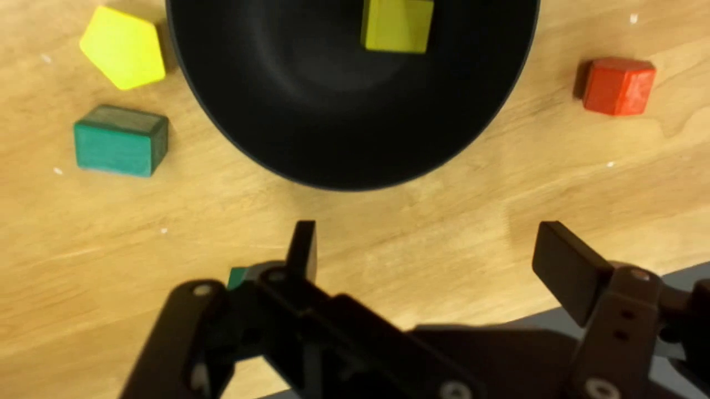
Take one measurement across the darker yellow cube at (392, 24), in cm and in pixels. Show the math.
Physical span: about 3.7 cm
Opposite edges: (362, 23), (429, 27)
Span in pixels = sqrt((429 - 362)^2 + (27 - 23)^2) = 67 px
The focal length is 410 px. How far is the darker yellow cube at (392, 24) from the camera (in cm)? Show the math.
Depth = focal length * physical span / span in pixels = 410 * 3.7 / 67 = 22.6 cm
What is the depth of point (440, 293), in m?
0.37
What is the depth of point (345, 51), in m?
0.25
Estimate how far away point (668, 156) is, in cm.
32.3
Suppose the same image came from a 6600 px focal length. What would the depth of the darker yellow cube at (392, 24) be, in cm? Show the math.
Depth = focal length * physical span / span in pixels = 6600 * 3.7 / 67 = 364.5 cm
